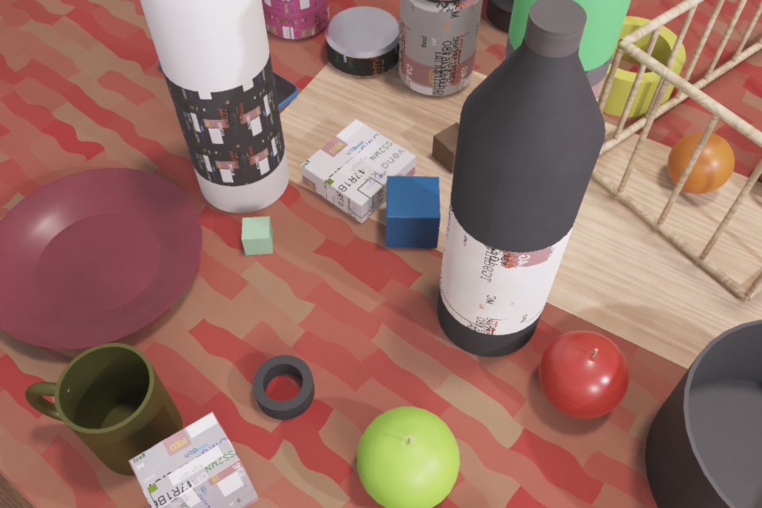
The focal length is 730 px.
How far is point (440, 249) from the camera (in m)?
0.676
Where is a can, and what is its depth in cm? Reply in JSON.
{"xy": [363, 41], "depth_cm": 78.7}
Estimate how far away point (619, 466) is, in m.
0.563
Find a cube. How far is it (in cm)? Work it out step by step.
Pixel: (257, 235)
Endpoints: (257, 217), (257, 254)
Size in pixels = 254 - 217 = 37 px
Real size ≈ 3.4 cm
Depth = focal length * real size / size in pixels = 730 * 3.4 / 37 = 67.1 cm
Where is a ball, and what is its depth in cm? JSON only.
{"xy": [706, 166], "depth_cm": 66.9}
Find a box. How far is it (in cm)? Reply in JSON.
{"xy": [194, 470], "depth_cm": 47.0}
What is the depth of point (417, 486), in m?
0.496
